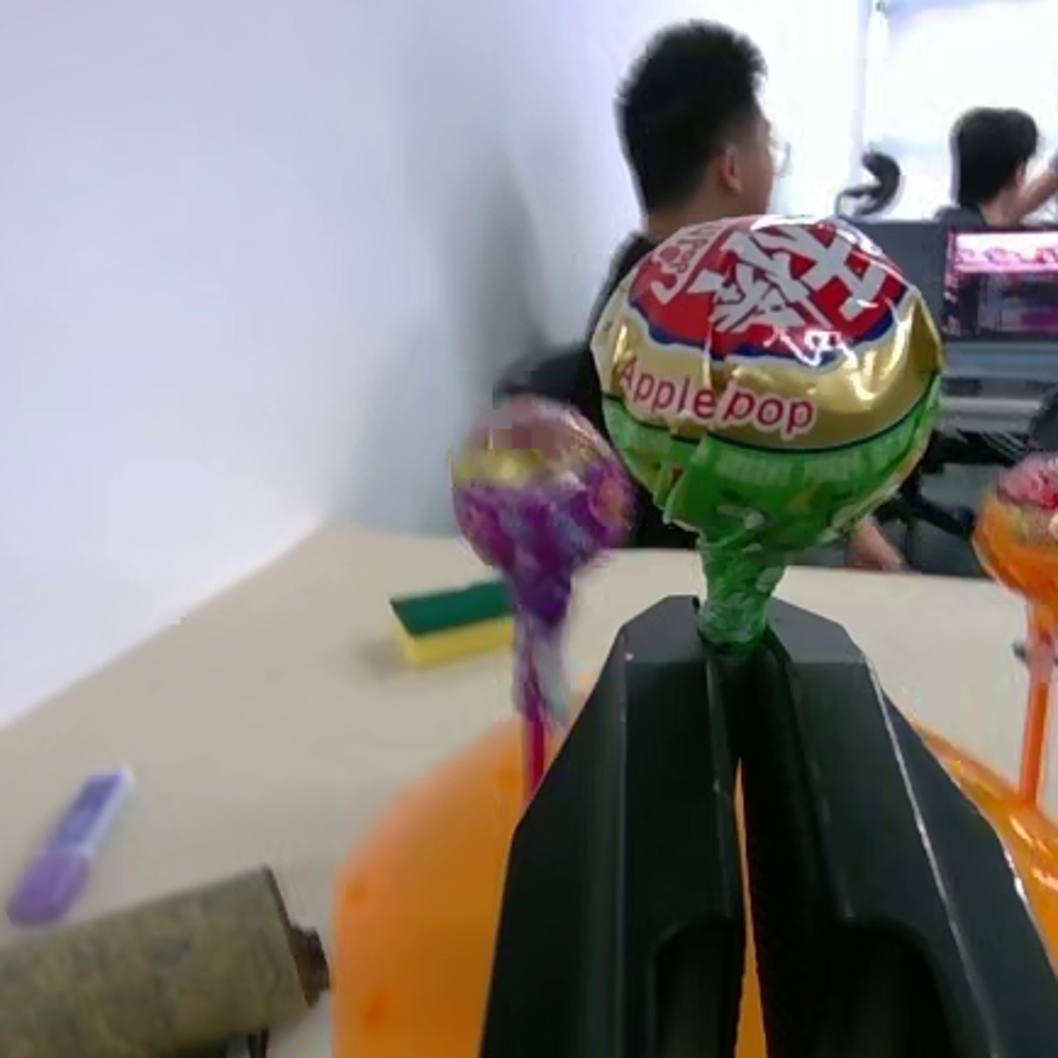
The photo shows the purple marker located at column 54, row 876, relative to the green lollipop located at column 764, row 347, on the left.
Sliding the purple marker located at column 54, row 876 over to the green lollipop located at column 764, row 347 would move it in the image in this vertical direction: up.
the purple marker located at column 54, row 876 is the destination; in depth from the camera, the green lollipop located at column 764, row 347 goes farther
